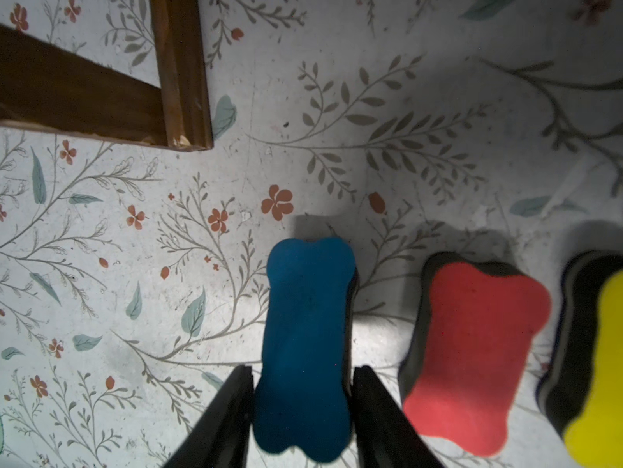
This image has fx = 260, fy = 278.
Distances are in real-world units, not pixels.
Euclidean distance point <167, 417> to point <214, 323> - 8cm.
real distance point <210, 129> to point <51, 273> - 17cm.
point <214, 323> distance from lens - 15cm.
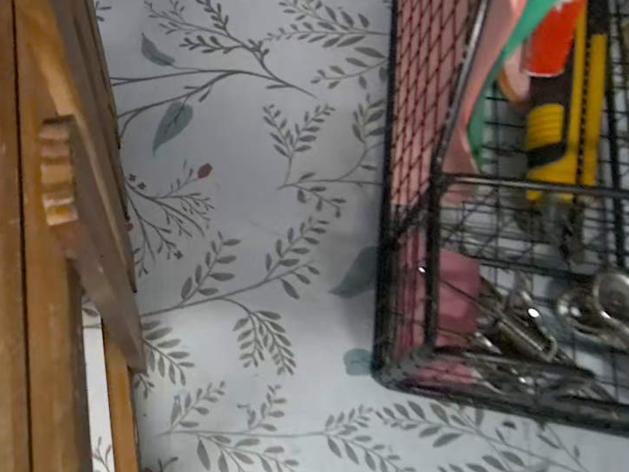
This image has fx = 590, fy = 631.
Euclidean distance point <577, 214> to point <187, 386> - 18cm.
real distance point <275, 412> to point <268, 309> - 4cm.
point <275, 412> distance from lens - 27cm.
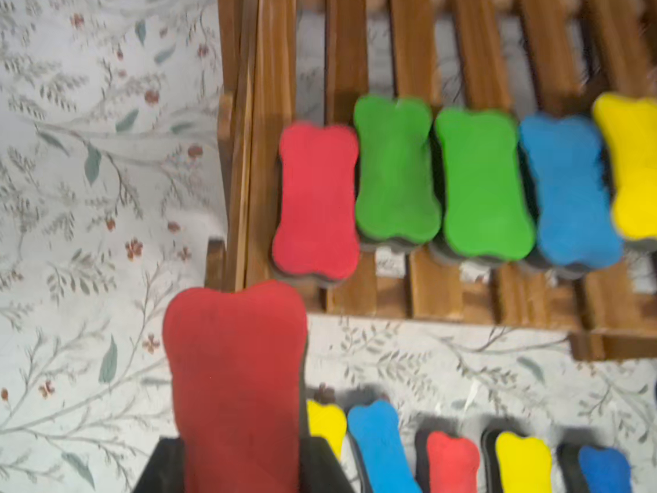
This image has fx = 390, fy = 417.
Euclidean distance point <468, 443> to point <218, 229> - 24cm.
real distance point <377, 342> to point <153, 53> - 34cm.
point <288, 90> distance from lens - 22cm.
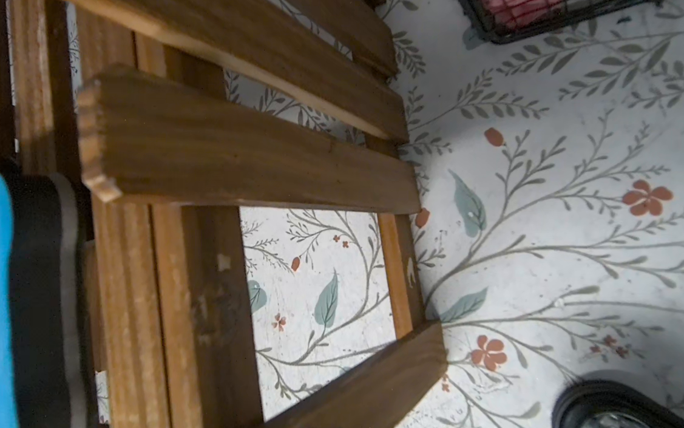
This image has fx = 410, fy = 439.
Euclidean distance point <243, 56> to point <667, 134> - 17cm.
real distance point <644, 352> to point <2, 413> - 22cm.
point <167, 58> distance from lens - 9cm.
